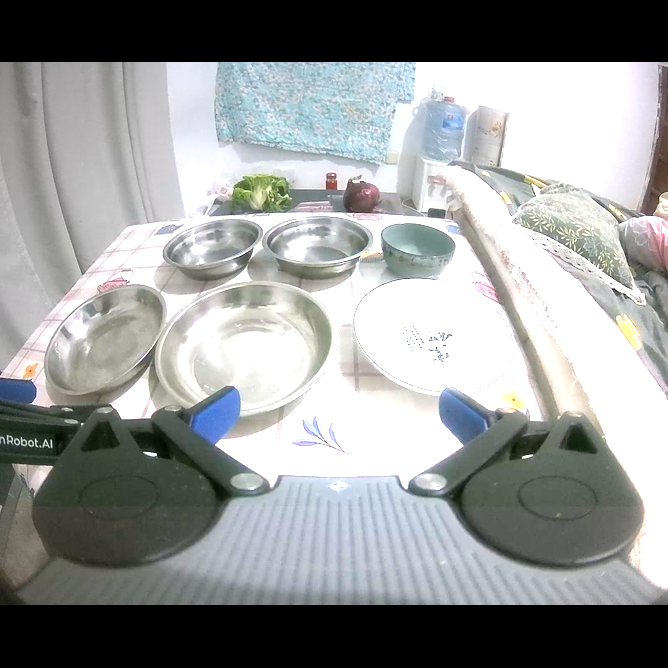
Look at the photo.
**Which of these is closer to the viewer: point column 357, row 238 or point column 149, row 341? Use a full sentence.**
Comparing how far point column 357, row 238 and point column 149, row 341 are from the camera, the nearer is point column 149, row 341.

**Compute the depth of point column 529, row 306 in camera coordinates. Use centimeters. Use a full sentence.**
Point column 529, row 306 lies at roughly 38.9 cm from the camera.

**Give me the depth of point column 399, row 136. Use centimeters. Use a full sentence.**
Point column 399, row 136 has a depth from the camera of 188.2 cm.

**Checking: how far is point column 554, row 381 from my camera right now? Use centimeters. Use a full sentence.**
The distance between the lens and point column 554, row 381 is 29.8 cm.

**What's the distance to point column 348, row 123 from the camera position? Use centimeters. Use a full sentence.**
From the lens, point column 348, row 123 is about 183.5 cm away.

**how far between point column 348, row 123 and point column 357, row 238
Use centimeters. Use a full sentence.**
The estimated distance from point column 357, row 238 to point column 348, row 123 is 178.5 cm.

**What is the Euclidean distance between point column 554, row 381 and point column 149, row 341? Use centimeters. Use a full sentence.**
Going straight from point column 554, row 381 to point column 149, row 341 covers 50.1 cm.

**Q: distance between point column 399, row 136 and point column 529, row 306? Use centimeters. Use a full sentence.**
The estimated distance from point column 529, row 306 to point column 399, row 136 is 193.3 cm.

